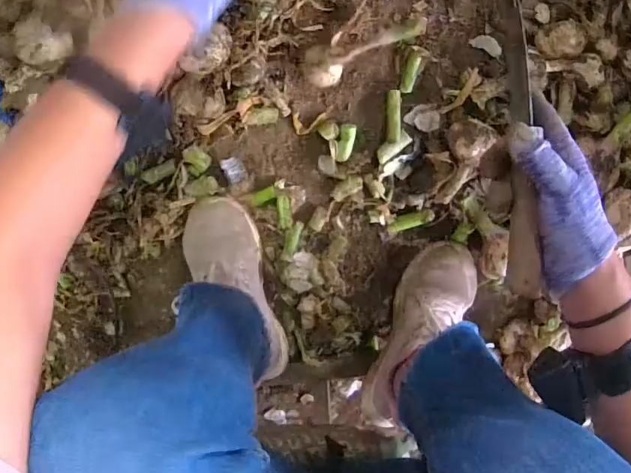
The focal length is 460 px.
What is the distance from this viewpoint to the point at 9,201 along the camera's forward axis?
0.215 m

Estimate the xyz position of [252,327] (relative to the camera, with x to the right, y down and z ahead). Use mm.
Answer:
(-61, 93, 457)

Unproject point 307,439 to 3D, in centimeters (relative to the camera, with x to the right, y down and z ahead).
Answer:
(-0.1, 23.1, 48.7)

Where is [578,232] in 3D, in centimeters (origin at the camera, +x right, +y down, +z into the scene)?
(17.3, 0.3, 26.6)

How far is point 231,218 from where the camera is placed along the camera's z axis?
0.524 metres

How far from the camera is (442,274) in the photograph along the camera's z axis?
1.740 ft

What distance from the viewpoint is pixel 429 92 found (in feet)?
1.576

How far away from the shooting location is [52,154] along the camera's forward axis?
22.9 centimetres

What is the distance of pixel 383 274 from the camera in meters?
0.582

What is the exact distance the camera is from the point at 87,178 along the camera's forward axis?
0.834 feet

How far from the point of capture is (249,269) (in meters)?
0.512

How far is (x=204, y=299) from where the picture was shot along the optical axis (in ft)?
1.398
